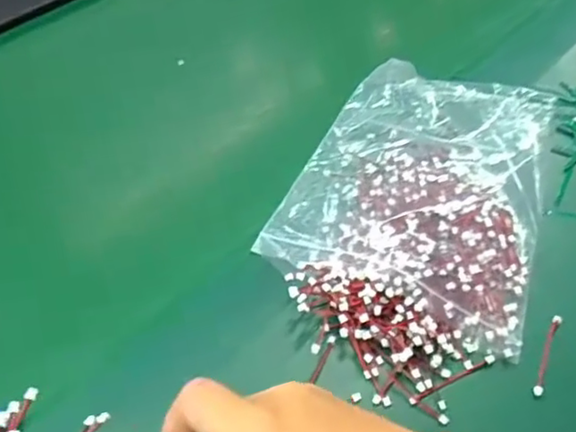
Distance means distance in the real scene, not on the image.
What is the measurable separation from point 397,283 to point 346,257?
40mm

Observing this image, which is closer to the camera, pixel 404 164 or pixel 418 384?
pixel 418 384

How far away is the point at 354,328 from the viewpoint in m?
0.359

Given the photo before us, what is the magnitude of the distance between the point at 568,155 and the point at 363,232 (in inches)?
7.50

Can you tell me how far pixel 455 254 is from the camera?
15.12 inches

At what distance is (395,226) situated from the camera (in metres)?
0.396

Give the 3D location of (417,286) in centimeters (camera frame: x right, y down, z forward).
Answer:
(7.7, 4.2, 36.0)

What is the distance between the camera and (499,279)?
1.268 feet

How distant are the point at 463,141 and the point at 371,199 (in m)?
0.097

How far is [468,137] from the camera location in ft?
1.524

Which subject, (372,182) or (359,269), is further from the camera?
(372,182)

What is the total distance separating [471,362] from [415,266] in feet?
0.214

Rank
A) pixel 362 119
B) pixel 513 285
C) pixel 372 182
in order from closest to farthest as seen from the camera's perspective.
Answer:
1. pixel 513 285
2. pixel 372 182
3. pixel 362 119

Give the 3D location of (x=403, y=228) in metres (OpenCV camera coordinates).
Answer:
(0.075, 0.008, 0.395)

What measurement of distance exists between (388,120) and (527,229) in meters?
0.141

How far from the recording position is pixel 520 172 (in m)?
0.445

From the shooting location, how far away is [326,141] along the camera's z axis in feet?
1.543

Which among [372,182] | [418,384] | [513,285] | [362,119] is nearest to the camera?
[418,384]

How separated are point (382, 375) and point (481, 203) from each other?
13.9 centimetres

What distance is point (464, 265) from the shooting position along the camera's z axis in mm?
380

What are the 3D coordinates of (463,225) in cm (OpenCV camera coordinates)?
(11.7, 0.6, 40.0)

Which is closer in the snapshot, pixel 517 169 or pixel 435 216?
pixel 435 216

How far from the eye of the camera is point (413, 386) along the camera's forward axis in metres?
0.345
